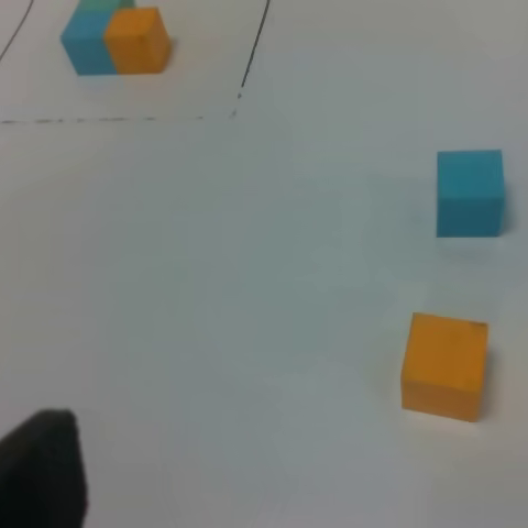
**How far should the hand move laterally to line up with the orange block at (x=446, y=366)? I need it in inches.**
Approximately 3.0 inches right.

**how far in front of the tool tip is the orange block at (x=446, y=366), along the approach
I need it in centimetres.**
About 20.0 centimetres along the axis.

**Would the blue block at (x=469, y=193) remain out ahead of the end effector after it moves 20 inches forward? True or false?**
false

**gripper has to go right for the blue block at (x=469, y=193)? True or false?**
true

